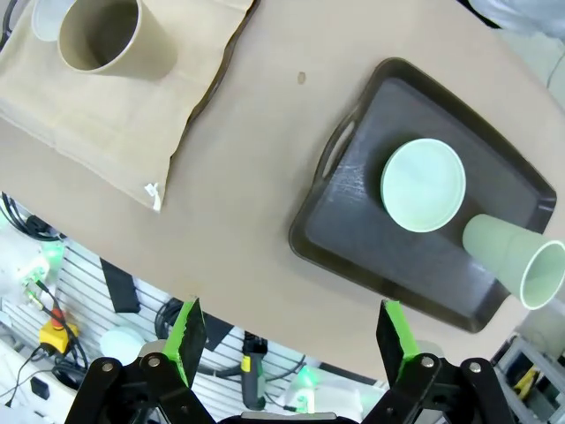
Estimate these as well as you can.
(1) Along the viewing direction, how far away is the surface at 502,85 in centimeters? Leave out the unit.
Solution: 37.5
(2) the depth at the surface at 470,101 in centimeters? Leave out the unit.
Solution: 38.2
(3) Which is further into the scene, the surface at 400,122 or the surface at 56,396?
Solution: surface at 56,396
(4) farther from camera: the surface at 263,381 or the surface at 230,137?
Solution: surface at 263,381
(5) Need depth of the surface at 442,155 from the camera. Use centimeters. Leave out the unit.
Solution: 35.8
